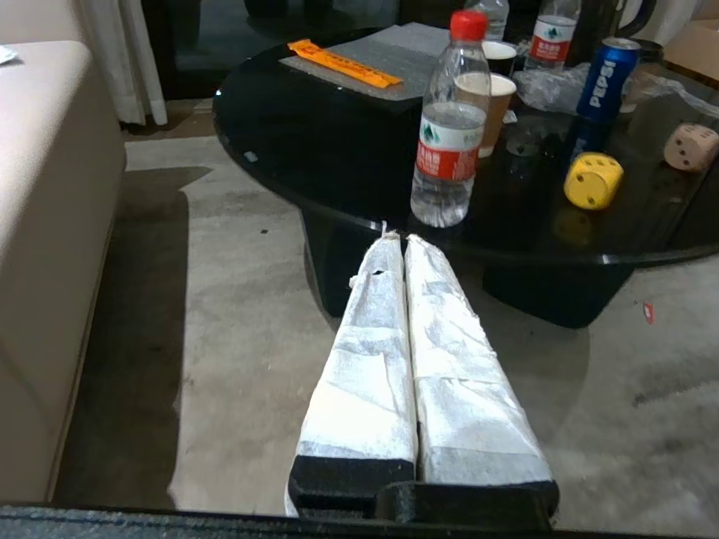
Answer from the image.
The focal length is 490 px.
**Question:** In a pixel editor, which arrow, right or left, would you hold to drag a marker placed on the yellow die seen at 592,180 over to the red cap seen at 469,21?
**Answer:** left

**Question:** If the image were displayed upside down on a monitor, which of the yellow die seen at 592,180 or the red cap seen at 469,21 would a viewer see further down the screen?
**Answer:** the red cap

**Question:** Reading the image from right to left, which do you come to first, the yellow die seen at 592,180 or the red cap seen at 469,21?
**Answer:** the yellow die

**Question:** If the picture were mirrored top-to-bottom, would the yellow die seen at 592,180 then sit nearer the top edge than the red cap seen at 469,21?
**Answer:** yes

